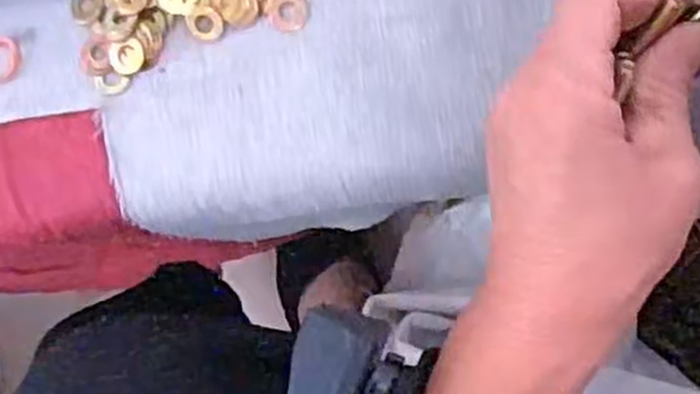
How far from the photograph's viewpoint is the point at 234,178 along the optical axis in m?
0.371

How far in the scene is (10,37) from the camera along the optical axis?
391mm

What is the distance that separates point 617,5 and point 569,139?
48 mm

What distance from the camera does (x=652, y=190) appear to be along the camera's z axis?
0.883 feet

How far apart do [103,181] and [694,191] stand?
0.786ft

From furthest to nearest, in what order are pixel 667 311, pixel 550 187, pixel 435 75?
pixel 667 311
pixel 435 75
pixel 550 187

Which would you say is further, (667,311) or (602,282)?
(667,311)

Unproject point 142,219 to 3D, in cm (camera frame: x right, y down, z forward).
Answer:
(-8.9, 1.0, 38.1)

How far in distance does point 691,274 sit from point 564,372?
352mm

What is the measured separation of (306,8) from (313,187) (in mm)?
75

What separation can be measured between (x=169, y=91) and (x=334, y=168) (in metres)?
0.080

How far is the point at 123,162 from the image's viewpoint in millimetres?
374

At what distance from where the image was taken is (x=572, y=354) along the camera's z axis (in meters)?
0.273

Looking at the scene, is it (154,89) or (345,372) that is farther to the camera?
(154,89)

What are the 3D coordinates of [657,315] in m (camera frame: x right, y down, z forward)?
(0.212, 0.082, 0.590)

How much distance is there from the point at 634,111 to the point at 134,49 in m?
0.211

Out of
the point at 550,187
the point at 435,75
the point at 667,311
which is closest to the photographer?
the point at 550,187

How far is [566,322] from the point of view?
0.895ft

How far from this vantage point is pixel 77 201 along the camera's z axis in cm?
38.1

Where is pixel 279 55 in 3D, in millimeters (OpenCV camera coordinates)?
(-29, -60, 367)

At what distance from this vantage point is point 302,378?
0.293 meters

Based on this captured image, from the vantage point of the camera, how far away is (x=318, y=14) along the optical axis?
36.5 centimetres

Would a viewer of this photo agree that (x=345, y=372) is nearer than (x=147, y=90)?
Yes
